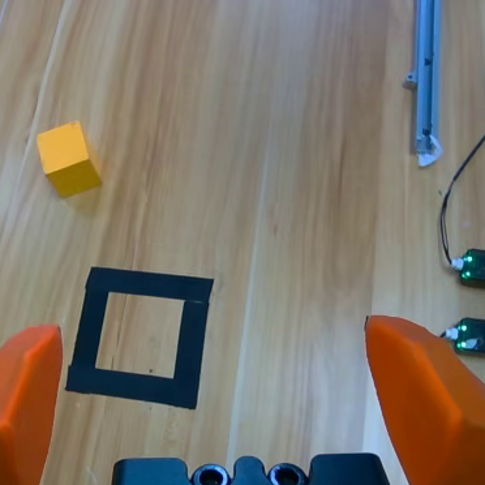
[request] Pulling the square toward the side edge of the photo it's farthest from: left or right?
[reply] Right.
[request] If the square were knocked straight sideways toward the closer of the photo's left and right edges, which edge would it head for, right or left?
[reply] Left.
